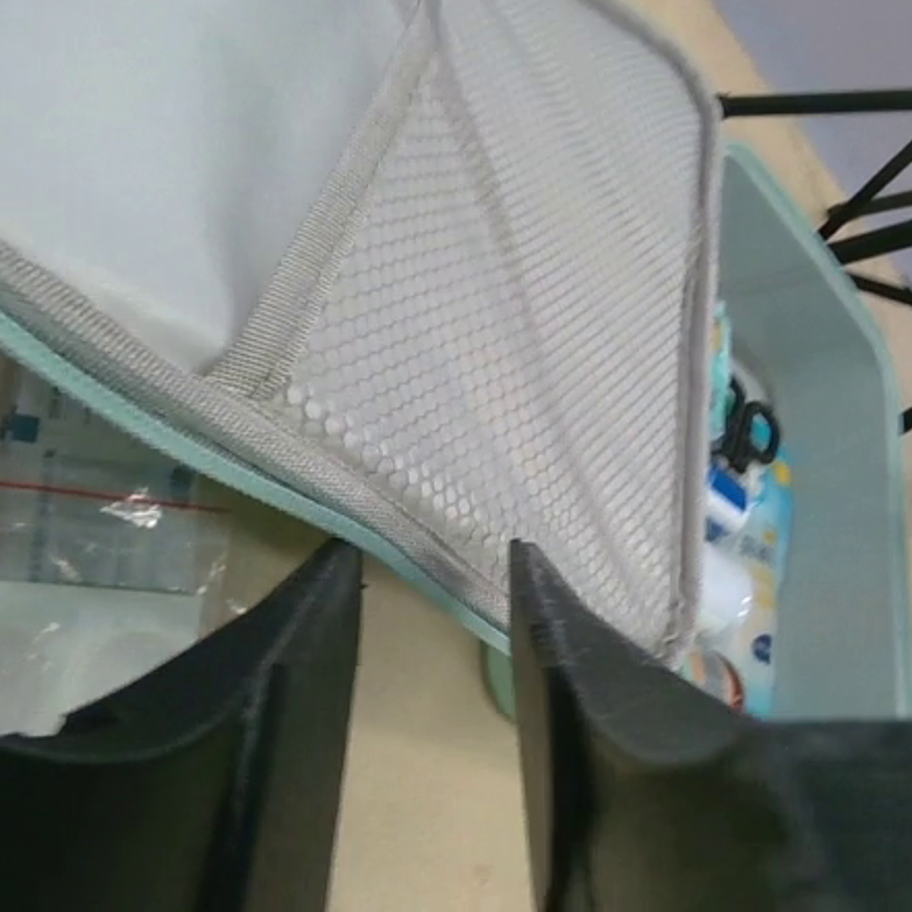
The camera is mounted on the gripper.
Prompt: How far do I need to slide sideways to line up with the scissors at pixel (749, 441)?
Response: 157 mm to the right

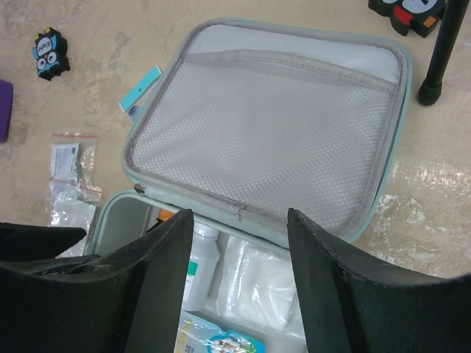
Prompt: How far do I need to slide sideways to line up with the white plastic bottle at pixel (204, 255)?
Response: 38 mm to the left

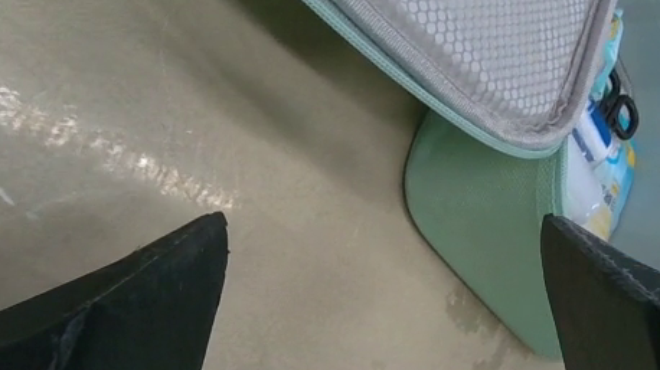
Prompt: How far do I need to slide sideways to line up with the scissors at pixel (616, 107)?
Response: 161 mm to the right

